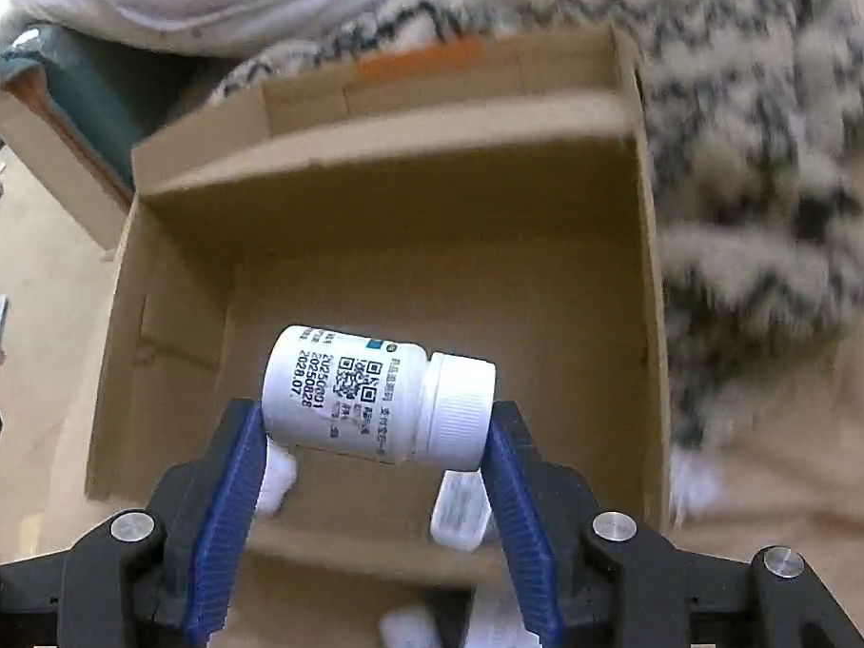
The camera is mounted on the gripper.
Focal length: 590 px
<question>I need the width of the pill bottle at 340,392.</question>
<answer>2.4 centimetres</answer>
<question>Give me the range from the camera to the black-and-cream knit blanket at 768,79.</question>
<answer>30.3 centimetres</answer>
